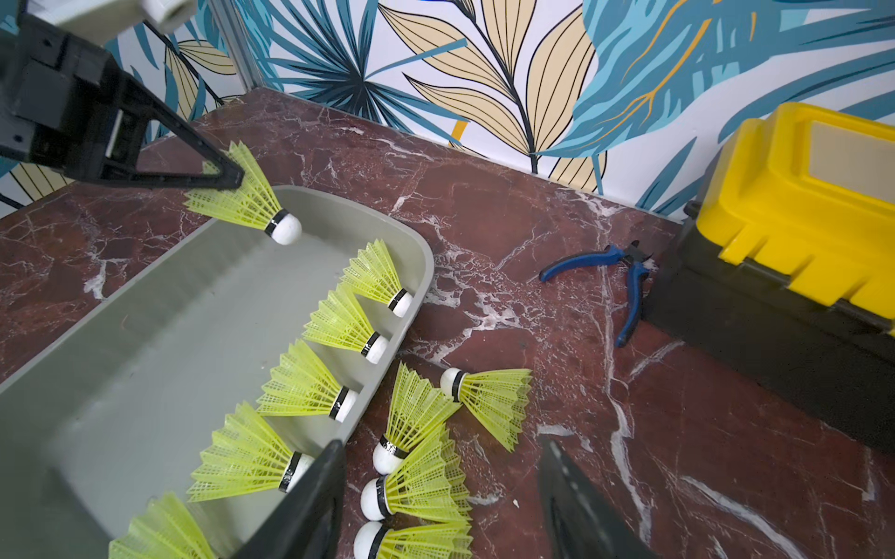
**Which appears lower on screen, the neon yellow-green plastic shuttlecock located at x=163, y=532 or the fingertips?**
The neon yellow-green plastic shuttlecock located at x=163, y=532 is lower in the photo.

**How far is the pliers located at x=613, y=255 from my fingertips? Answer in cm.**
approx 36.8 cm

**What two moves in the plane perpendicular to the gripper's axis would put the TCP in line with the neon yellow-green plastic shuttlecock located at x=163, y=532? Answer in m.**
It's 0.181 m to the left and 0.143 m down.

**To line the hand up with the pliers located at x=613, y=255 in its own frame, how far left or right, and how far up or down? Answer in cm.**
Aligning the claw with the pliers located at x=613, y=255 in gripper coordinates takes 21.1 cm to the right and 6.3 cm down.

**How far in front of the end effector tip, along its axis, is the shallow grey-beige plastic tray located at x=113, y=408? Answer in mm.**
About 142 mm, forward only.

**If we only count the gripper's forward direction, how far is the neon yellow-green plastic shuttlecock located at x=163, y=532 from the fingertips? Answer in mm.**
About 49 mm along the axis.

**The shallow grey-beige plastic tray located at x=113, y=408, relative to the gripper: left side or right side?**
Left.

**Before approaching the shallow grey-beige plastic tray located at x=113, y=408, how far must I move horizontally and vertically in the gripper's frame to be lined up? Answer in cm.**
In the gripper's own frame, pointing the fingers straight at the shallow grey-beige plastic tray located at x=113, y=408 calls for a shift of 30.2 cm to the left and 14.3 cm down.

